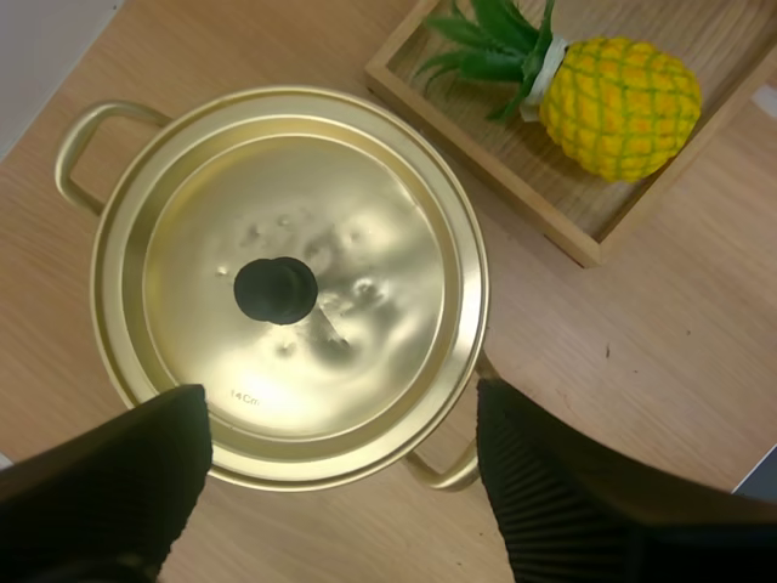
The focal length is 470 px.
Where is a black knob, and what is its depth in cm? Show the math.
Position in the image: (276, 289)
Edges: (233, 291), (317, 291)
Span in pixels = 317 - 233 = 84 px
Physical span ≈ 3.3 cm
Distance from the camera = focal length × physical span / span in pixels = 470 × 3.3 / 84 = 18.5 cm
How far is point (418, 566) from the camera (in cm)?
27.1
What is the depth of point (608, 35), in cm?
25.3
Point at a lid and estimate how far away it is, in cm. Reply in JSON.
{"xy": [364, 243], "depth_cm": 19.9}
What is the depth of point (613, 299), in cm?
26.3
